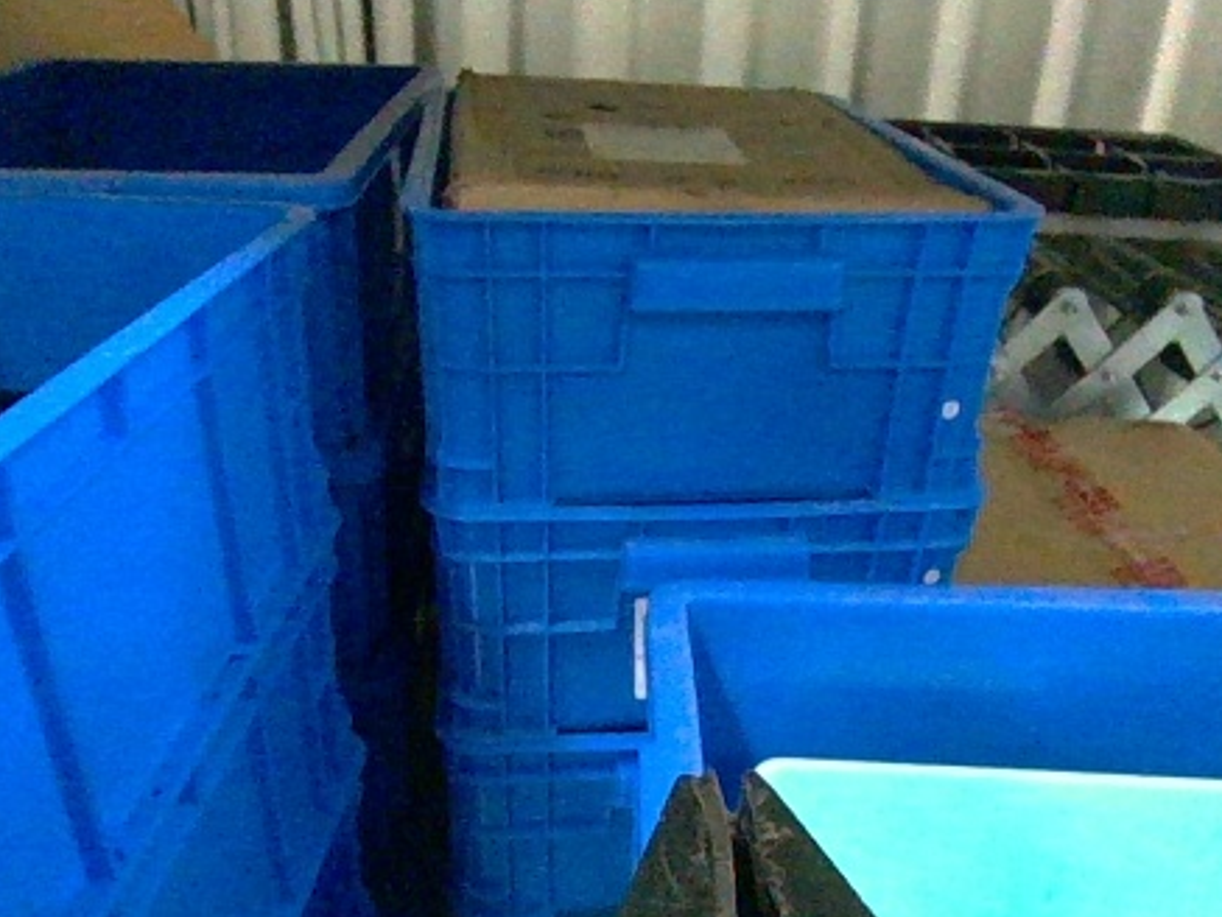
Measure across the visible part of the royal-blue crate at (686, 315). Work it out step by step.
True span ~ 29.7 cm
Endpoints: (420, 315), (999, 315)
Apparent span = 999 - 420 = 579 px
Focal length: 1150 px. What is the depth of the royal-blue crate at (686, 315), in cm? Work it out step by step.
Depth = focal length * true span / apparent span = 1150 * 29.7 / 579 = 59.0 cm
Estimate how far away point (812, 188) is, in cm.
62.6
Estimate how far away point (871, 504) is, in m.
0.626
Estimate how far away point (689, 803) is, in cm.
9.5
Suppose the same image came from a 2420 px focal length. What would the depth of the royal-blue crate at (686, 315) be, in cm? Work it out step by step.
Depth = focal length * true span / apparent span = 2420 * 29.7 / 579 = 124.1 cm
